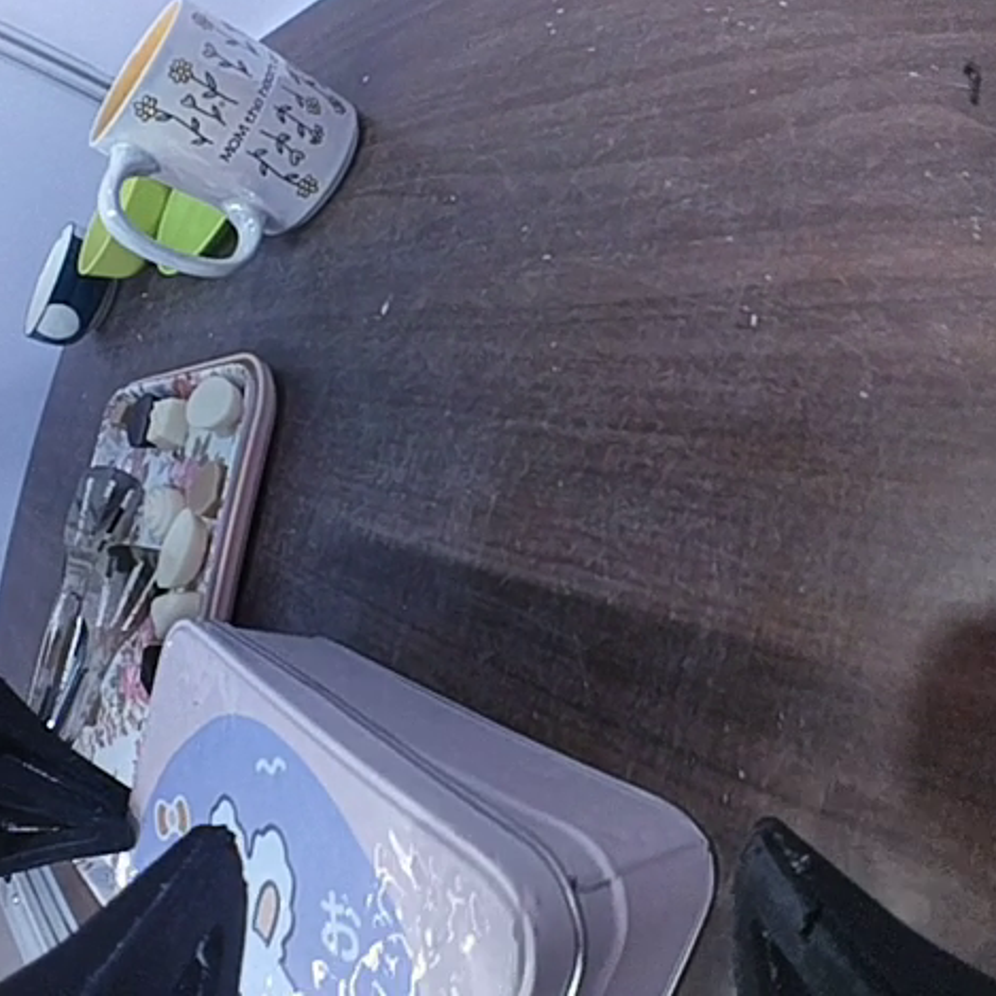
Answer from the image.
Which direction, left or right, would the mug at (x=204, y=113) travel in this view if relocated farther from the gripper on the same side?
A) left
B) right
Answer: A
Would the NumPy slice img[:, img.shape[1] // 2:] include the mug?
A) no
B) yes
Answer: A
